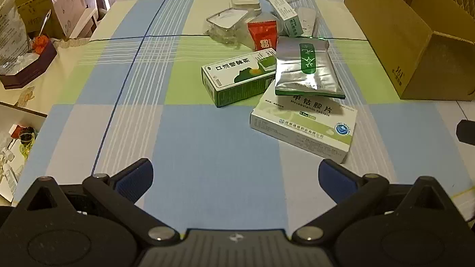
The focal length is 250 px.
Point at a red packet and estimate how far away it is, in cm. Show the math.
Location: (264, 36)
Edges: (251, 36), (277, 34)
Apparent size = √((277 - 251)² + (36 - 34)²) = 26 px
True size ≈ 4.3 cm
Depth = focal length × true size / apparent size = 250 × 4.3 / 26 = 41.3 cm
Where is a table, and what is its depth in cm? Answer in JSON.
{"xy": [208, 155], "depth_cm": 28.4}
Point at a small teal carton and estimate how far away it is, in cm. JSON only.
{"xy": [287, 14], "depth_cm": 40.1}
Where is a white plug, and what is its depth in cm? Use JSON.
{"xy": [245, 0], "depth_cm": 48.7}
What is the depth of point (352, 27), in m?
0.487
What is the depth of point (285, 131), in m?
0.282
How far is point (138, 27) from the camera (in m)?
0.469
